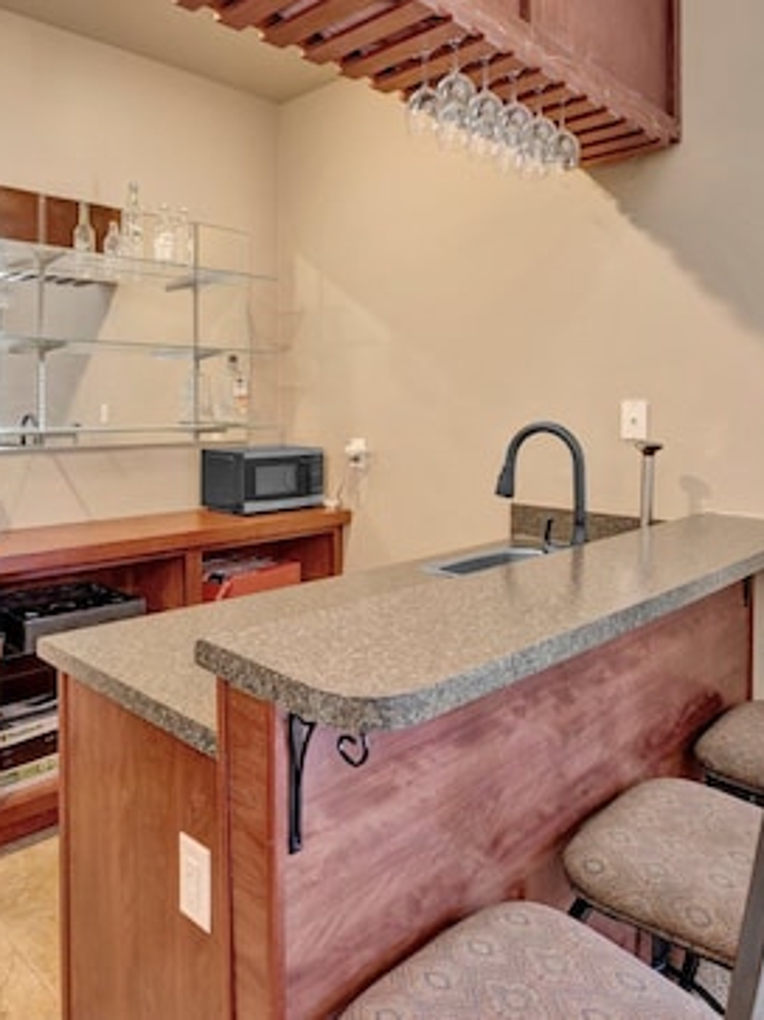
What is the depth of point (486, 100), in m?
1.774
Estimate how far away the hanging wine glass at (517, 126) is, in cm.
186.3
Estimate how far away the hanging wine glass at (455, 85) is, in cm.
167.6
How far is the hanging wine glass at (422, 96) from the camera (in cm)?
169.8
